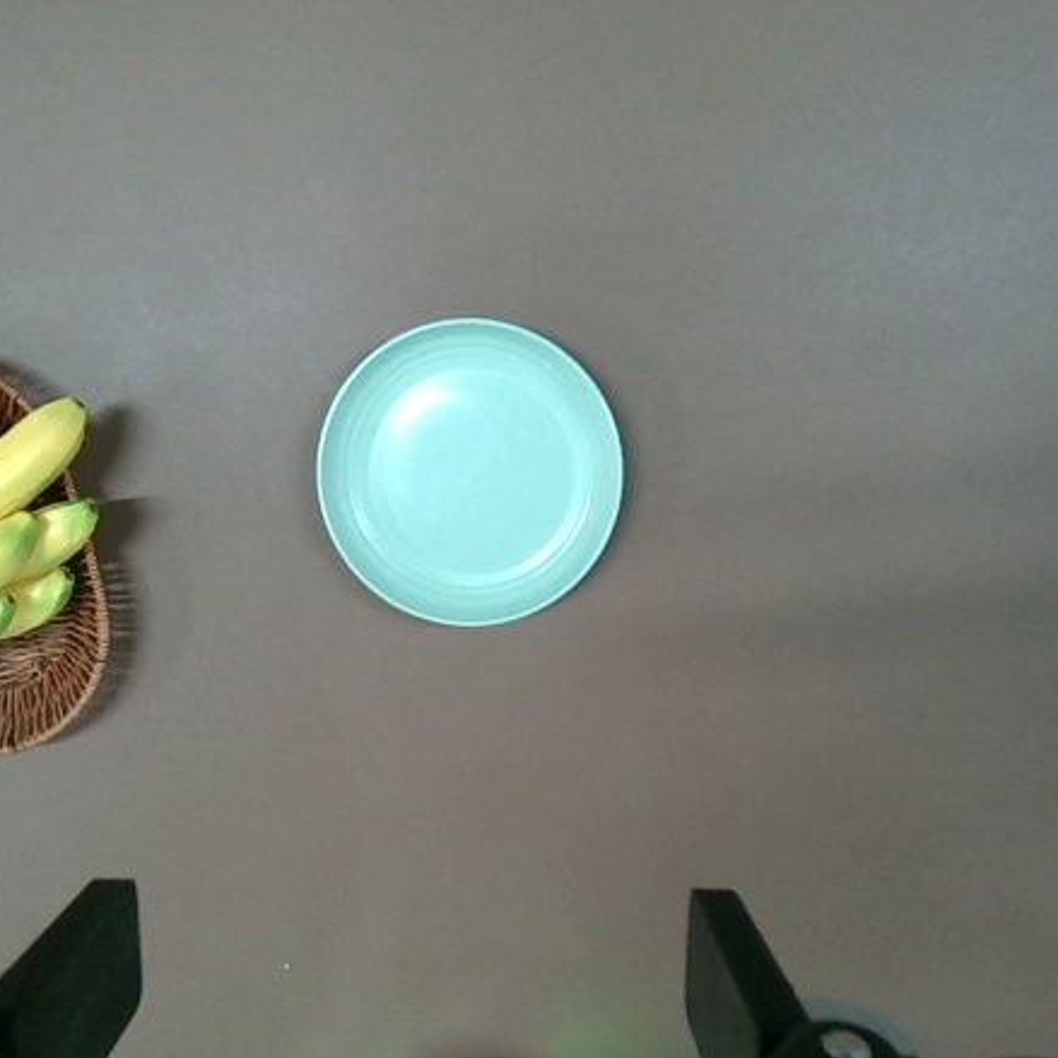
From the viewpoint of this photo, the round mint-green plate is 62.3 cm away.
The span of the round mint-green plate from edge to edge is 19.7 cm.
